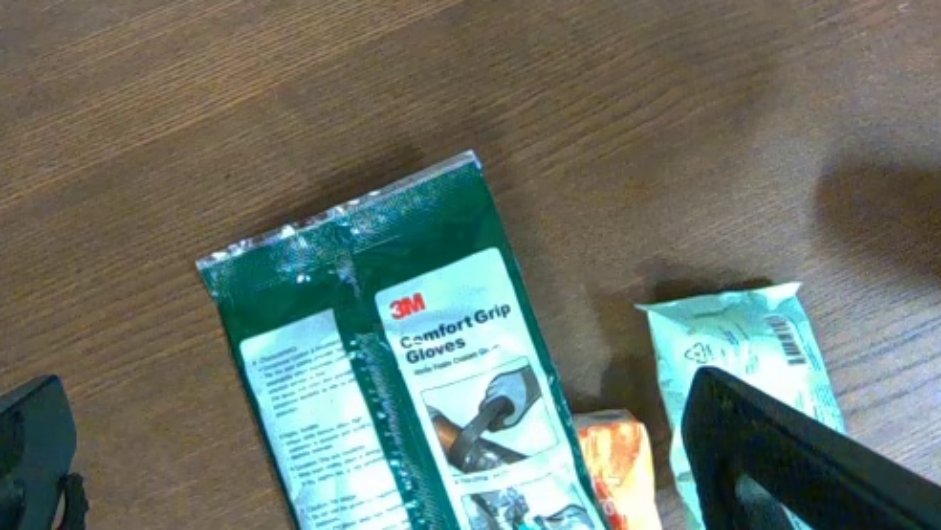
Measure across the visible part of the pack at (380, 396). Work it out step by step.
Physical span ≈ 13.2 cm
Endpoints: (267, 439), (541, 337)
Span in pixels = √((541 − 267)² + (439 − 337)²) = 292 px
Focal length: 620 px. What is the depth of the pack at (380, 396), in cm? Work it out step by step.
Depth = focal length × physical span / span in pixels = 620 × 13.2 / 292 = 28.0 cm
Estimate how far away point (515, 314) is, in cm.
26.9
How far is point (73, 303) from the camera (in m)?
0.30
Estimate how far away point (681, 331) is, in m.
0.28
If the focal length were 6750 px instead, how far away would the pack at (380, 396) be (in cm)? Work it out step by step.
Depth = focal length × physical span / span in pixels = 6750 × 13.2 / 292 = 305.1 cm
